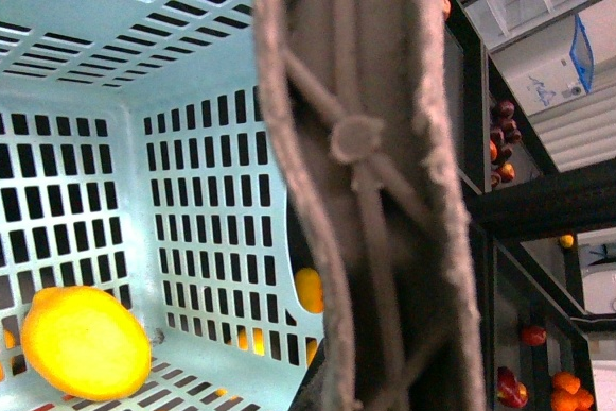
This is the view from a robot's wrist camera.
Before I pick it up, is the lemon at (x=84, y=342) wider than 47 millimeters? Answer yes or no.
Yes.

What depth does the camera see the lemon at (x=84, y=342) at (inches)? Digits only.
10.5

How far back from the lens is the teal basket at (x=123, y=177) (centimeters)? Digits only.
32.8

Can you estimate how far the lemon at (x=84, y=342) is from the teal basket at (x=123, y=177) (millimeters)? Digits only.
131

